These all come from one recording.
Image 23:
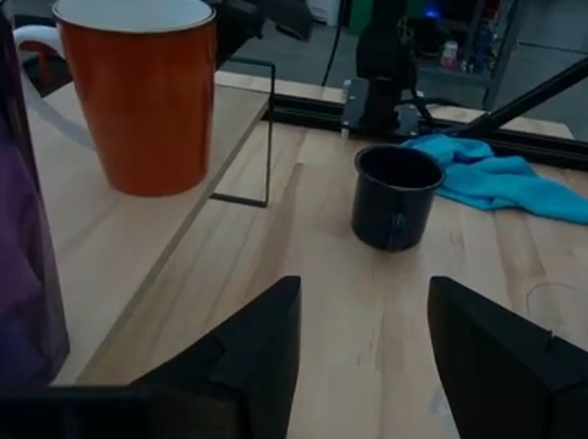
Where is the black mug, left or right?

Right.

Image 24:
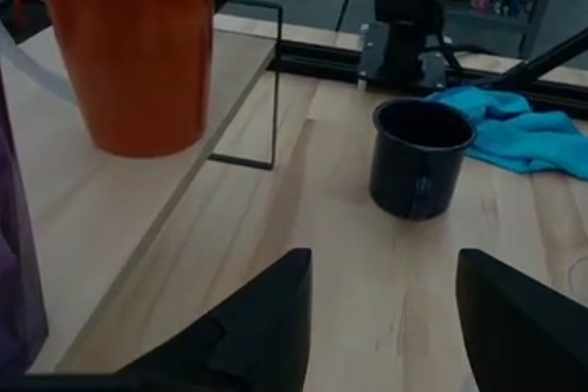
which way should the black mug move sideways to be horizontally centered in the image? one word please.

Left.

